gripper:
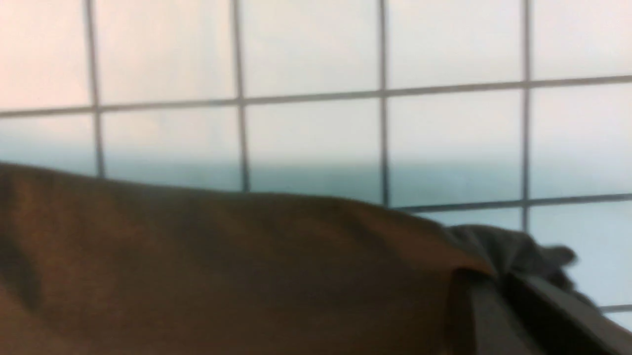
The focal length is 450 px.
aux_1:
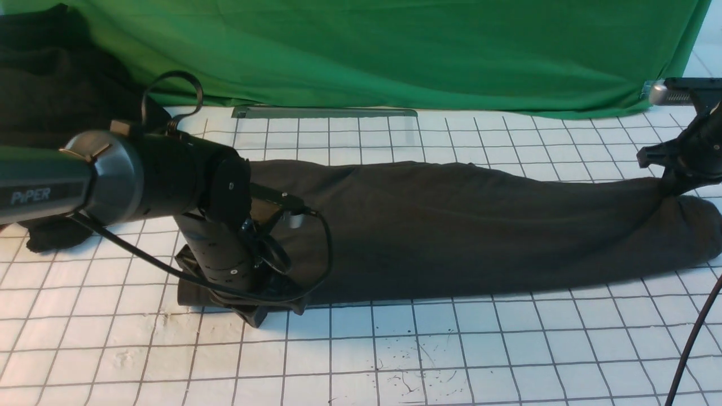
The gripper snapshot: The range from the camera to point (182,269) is 6.0 inches.
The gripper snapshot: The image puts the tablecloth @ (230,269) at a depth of 6.0 inches.
